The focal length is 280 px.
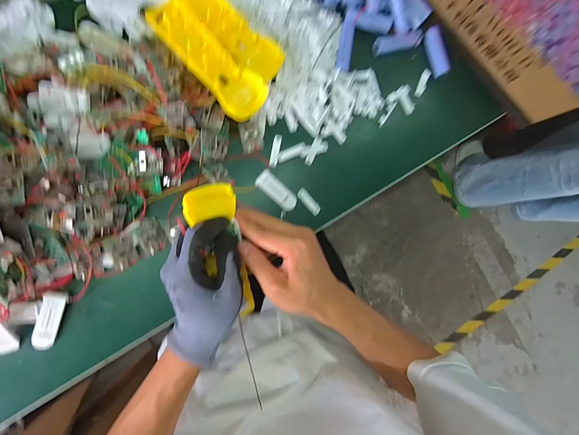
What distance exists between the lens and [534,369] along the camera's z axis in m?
1.199

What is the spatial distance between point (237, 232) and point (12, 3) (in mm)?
345

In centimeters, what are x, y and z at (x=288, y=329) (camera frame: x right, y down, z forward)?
(-0.1, 16.1, 39.7)

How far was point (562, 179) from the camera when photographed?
0.741 metres

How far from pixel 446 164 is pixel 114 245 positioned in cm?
127.3

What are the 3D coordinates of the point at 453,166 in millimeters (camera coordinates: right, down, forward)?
(700, -215, 1172)

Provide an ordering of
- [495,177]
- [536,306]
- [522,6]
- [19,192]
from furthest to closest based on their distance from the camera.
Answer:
[536,306] → [495,177] → [522,6] → [19,192]

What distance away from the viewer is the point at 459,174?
1114 millimetres

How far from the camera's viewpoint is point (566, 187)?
0.741 meters

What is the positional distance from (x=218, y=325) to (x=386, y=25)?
428 mm

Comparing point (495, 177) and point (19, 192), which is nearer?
point (19, 192)

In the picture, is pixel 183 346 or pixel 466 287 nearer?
pixel 183 346

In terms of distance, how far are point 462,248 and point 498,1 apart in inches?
42.42

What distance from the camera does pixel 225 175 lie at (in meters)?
0.335

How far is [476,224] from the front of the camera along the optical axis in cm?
121.0

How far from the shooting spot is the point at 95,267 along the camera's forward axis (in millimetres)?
307

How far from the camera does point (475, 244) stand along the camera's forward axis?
1214 mm

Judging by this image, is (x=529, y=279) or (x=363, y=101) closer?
(x=363, y=101)

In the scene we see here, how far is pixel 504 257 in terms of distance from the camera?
1.221 metres

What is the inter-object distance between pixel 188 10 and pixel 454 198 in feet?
3.926

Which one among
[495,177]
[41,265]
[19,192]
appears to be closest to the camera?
[19,192]

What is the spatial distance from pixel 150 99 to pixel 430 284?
48.35 inches

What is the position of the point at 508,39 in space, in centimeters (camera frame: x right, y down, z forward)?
(26.9, -21.8, 33.8)
